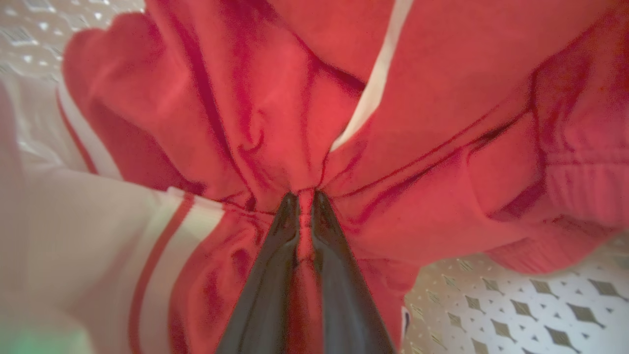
depth at pixel x=442, y=330 ... 8 inches
point-to-point distance pixel x=451, y=280–pixel x=442, y=330 ... 2 inches
sensor-to-pixel x=428, y=321 distance ... 8 inches
pixel x=451, y=280 range from camera ... 8 inches
pixel x=423, y=338 observed depth ... 8 inches
